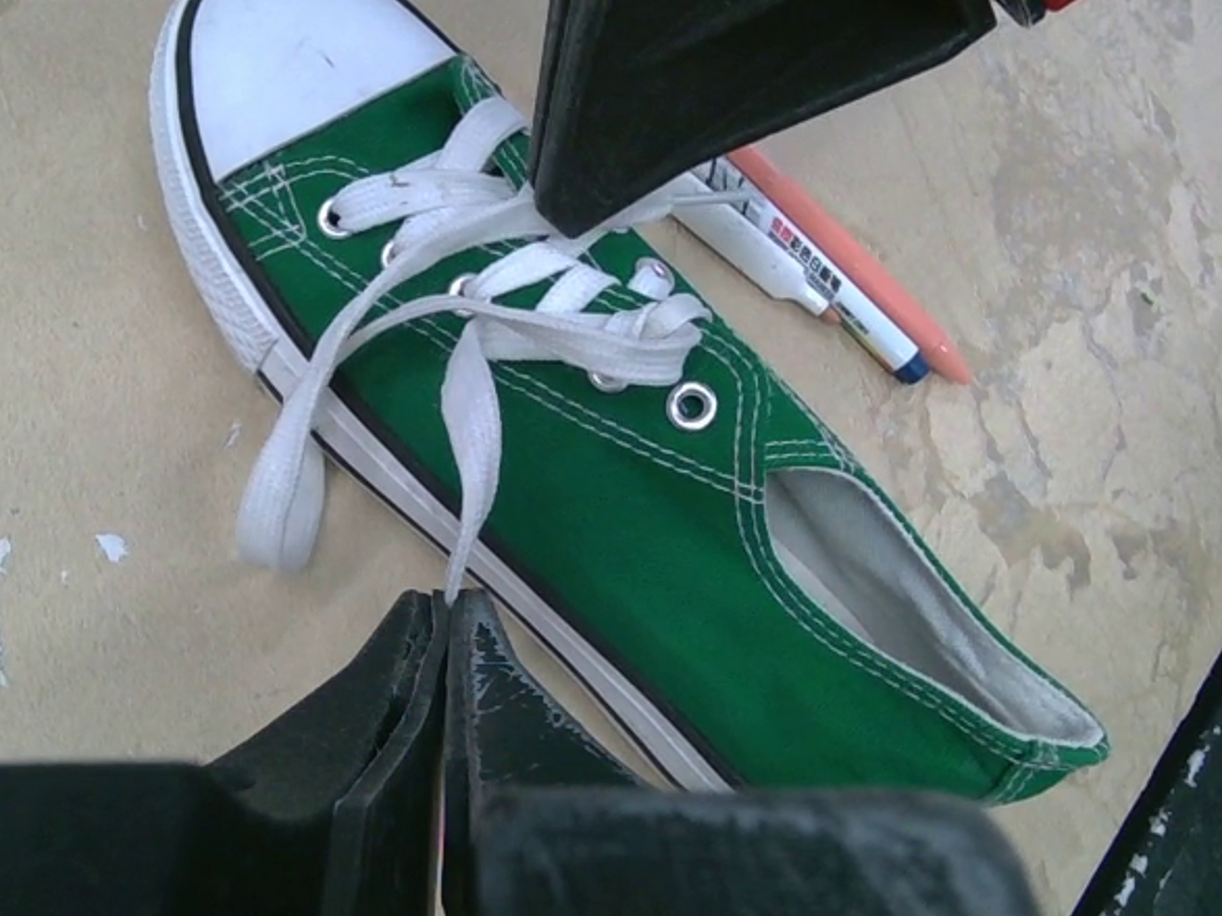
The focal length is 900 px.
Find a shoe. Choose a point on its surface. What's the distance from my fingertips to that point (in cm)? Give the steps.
Where the fingertips would meet: at (449, 612), depth ≈ 14.8 cm
Shoe: at (633, 484), depth ≈ 17.9 cm
Forward = object depth − fingertip depth = 17.9 − 14.8 = 3.1 cm
Right of the fingertips ≈ 3.5 cm
Down from the fingertips ≈ -2.0 cm
Distance = √(forward² + right² + down²) = √(3.1² + 3.5² + (-2.0)²) = 5.1 cm
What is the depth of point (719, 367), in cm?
17.4
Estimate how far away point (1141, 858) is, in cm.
25.4
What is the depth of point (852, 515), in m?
0.18
